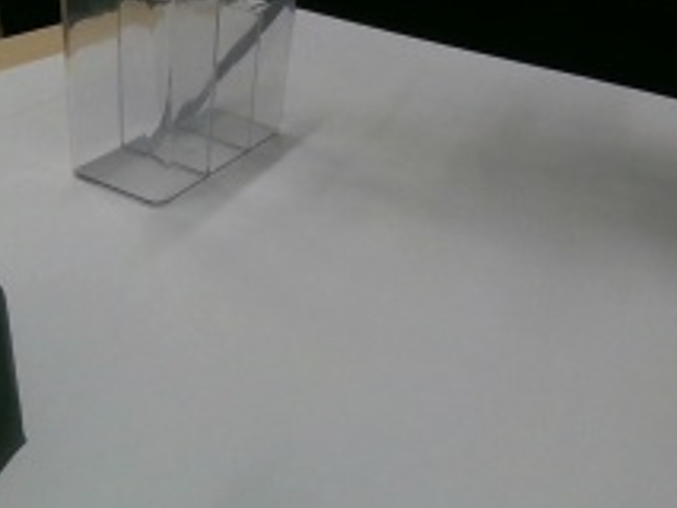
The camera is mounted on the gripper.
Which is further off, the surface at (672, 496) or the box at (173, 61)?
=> Farther: the box at (173, 61)
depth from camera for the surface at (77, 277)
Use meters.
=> Close to 0.280 m.
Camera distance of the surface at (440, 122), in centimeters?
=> The surface at (440, 122) sits about 48.9 cm away.
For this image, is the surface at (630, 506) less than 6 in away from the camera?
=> No
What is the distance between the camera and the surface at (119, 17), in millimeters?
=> That's 298 mm.
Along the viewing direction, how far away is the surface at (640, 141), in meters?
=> About 0.517 m from the camera.
